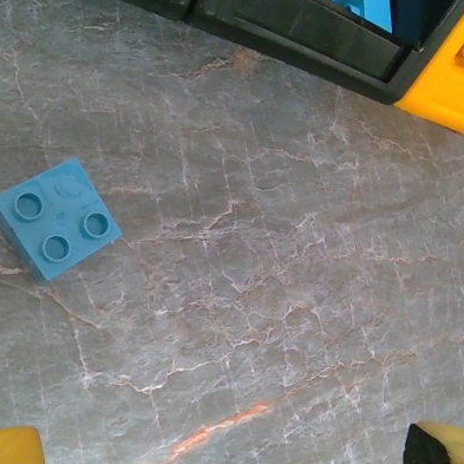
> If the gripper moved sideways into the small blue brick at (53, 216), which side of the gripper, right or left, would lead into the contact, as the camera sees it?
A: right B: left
B: left
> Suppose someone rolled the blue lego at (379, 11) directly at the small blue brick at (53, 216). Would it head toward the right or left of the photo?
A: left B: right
A: left
